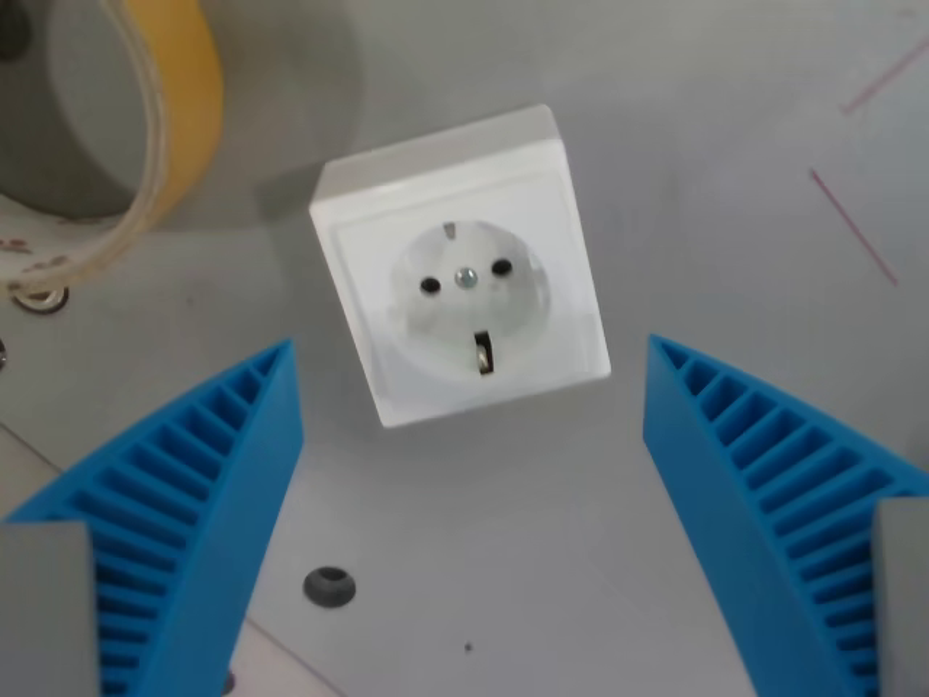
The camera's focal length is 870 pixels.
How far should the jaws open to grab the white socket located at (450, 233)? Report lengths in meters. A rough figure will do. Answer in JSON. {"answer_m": 0.06}
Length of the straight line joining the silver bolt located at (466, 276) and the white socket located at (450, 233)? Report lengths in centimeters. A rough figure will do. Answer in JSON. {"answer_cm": 2}
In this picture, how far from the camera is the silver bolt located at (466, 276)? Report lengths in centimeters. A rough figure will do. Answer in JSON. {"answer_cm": 22}
